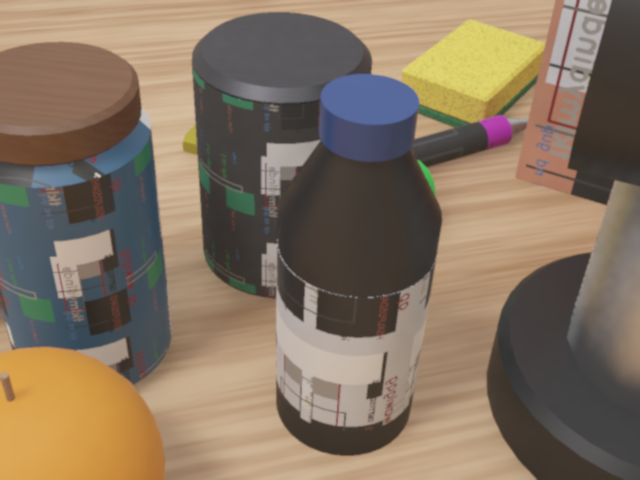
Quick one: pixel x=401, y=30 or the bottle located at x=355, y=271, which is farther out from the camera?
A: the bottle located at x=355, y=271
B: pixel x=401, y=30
B
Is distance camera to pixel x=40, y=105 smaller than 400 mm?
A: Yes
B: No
A
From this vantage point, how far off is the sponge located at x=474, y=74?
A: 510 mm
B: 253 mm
A
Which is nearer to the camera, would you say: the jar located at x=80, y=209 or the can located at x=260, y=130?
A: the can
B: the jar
B
